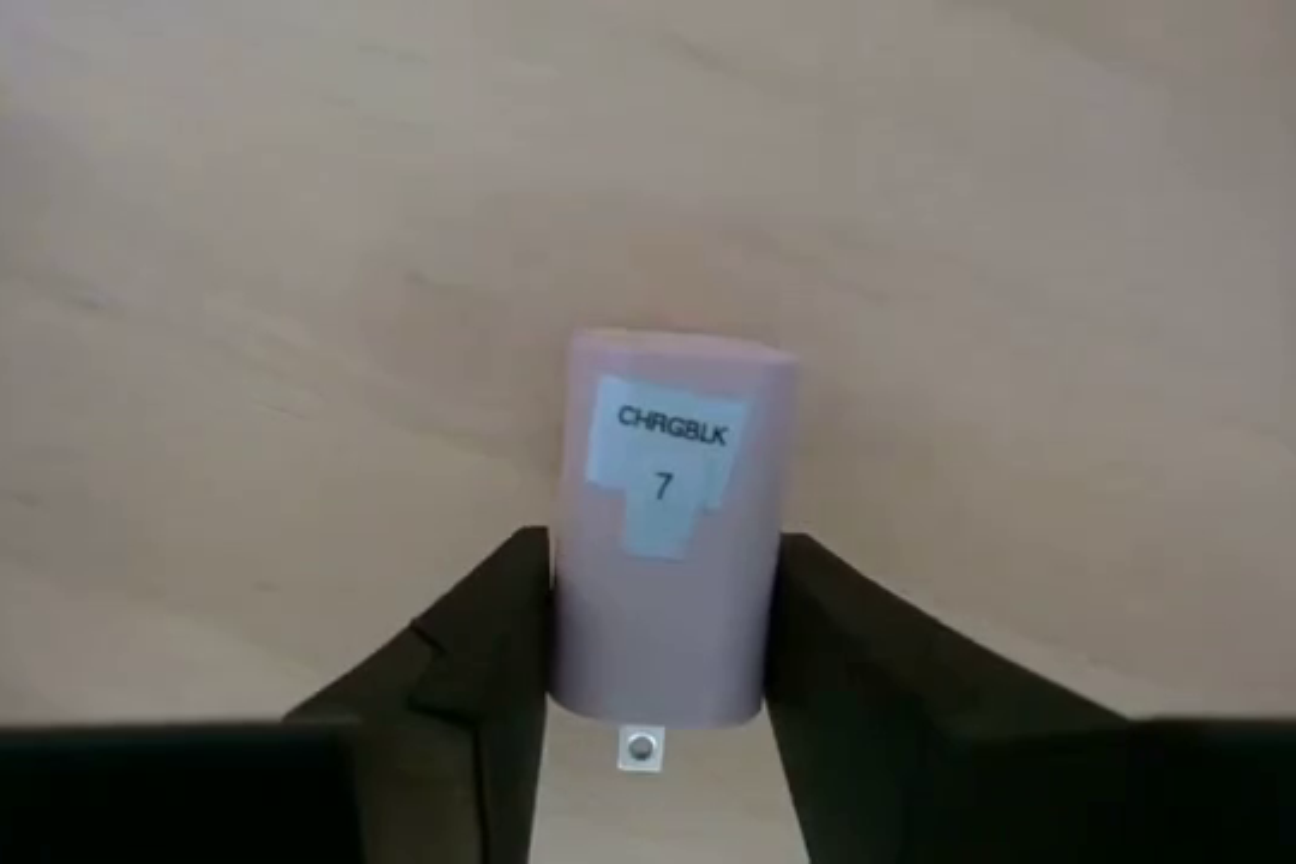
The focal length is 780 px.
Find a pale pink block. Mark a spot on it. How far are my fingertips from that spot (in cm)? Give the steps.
Where the fingertips would meet: at (660, 559), depth ≈ 10.9 cm
Pale pink block: at (661, 620), depth ≈ 8.9 cm
Ahead = object depth − fingertip depth = 8.9 − 10.9 = -2.0 cm
Right of the fingertips ≈ -0.2 cm
Down from the fingertips ≈ 0.4 cm
Total distance = √(ahead² + right² + down²) = √((-2.0)² + (-0.2)² + 0.4²) = 2.0 cm
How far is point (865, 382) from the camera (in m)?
0.129
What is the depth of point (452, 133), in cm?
12.5
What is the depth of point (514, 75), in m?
0.123
